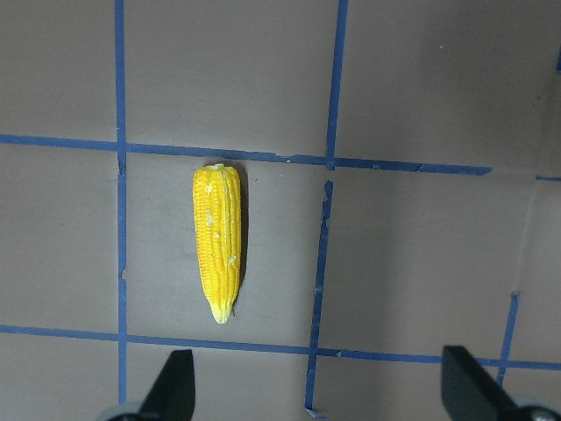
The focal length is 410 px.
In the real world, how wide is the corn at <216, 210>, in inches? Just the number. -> 1.9
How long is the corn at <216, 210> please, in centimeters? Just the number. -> 18.2
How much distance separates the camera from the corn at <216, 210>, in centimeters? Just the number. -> 42.5
